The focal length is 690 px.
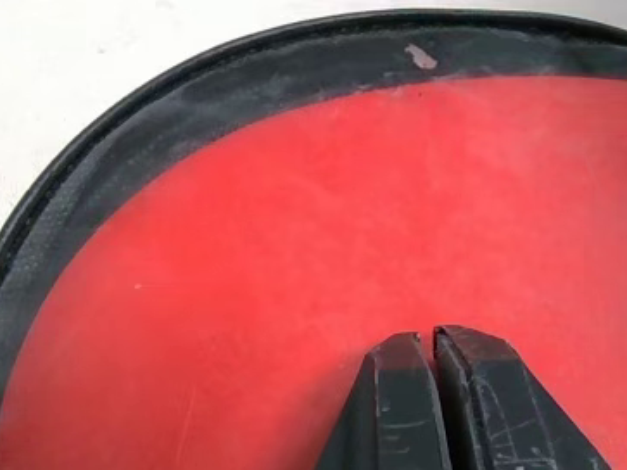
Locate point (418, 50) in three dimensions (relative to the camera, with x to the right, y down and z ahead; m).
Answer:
(0.022, -0.038, 0.143)

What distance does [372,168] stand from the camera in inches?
4.94

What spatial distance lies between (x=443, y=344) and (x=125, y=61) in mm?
119

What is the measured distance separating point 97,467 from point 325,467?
0.131 feet

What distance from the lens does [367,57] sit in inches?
5.54

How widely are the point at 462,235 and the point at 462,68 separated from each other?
42mm

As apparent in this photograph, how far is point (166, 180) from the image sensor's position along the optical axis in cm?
12.4

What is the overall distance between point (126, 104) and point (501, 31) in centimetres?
7.9

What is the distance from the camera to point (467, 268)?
0.373 feet

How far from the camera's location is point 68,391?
0.101 meters

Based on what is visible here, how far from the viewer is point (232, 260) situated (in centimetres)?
11.5

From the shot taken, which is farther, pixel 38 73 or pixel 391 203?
pixel 38 73

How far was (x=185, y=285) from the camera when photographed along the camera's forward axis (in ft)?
0.366

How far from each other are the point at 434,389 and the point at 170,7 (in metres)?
0.144

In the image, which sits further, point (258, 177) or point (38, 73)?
point (38, 73)

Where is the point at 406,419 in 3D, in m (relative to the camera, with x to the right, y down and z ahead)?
(0.010, 0.020, 0.071)

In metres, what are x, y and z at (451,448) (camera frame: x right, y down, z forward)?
(0.015, 0.023, 0.070)

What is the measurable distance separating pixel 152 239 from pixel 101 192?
0.013 m

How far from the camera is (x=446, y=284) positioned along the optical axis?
0.112 metres

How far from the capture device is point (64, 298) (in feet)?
0.359
